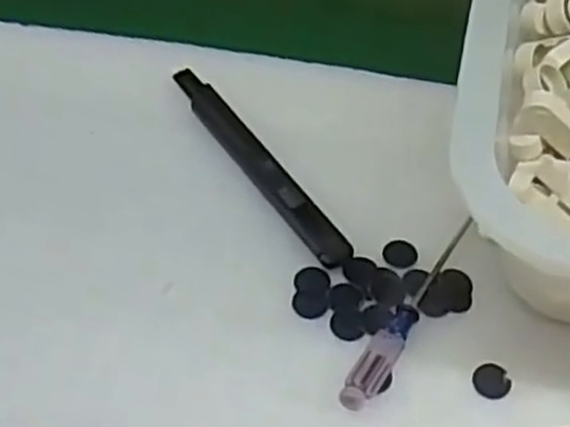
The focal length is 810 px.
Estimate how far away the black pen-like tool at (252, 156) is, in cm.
37.6
